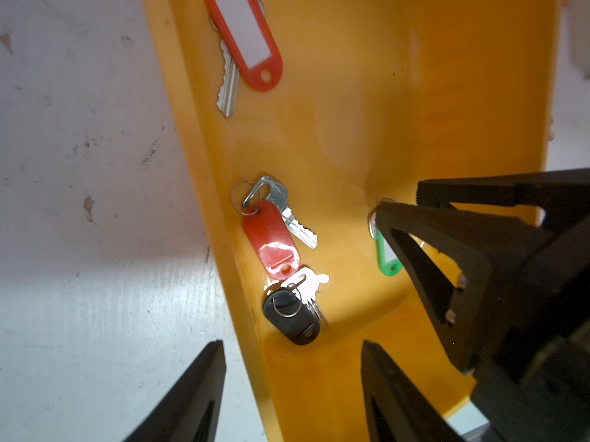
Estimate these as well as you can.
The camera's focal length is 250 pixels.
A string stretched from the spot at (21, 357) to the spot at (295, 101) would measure one hundred seventy-five millimetres.
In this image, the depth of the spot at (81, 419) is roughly one hundred twenty-seven millimetres.
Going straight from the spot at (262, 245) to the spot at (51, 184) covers ninety-seven millimetres.
